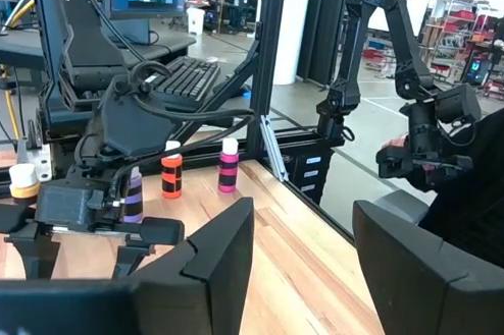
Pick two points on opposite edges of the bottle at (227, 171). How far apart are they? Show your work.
Actual span ~ 10.4 cm
Edge pixels: (226, 192), (231, 137)
Span in pixels = sqrt((231 - 226)**2 + (192 - 137)**2) = 55 px
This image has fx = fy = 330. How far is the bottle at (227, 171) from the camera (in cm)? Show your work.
Depth = focal length * actual span / span in pixels = 330 * 10.4 / 55 = 62.4 cm
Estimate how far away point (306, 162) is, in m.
0.845
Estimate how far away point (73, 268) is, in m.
0.415
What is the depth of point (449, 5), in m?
4.020
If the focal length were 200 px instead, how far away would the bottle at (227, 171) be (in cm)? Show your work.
Depth = focal length * actual span / span in pixels = 200 * 10.4 / 55 = 37.8 cm
